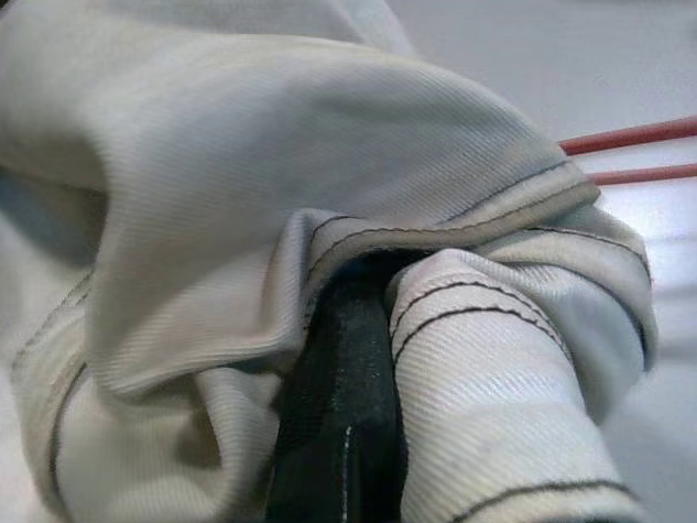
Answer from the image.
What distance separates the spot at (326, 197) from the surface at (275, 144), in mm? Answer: 15
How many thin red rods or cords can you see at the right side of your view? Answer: Two.
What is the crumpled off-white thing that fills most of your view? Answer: It is a piece of cloth, possibly a garment, with stitched seams.
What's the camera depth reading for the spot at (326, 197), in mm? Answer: 88
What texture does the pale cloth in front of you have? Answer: Fine diagonal ribbing, like twill.
